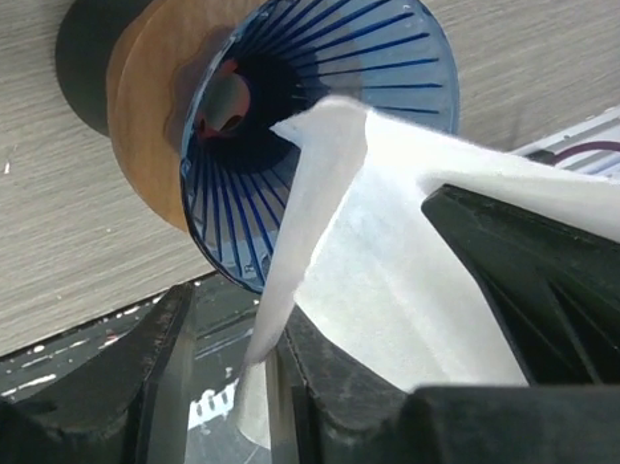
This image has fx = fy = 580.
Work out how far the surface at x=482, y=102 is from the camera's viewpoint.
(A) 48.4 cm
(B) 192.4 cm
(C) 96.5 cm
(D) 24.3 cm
(A) 48.4 cm

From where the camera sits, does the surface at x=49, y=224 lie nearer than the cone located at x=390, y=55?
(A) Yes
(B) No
(B) No

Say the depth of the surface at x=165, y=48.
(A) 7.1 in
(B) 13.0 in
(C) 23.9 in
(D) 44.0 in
(A) 7.1 in

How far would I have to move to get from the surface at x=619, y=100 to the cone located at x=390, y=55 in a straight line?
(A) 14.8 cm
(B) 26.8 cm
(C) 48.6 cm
(C) 48.6 cm

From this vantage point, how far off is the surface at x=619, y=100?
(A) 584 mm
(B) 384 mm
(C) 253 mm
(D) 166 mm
(A) 584 mm

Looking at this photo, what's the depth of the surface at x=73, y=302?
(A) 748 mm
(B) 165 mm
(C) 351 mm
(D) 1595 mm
(C) 351 mm

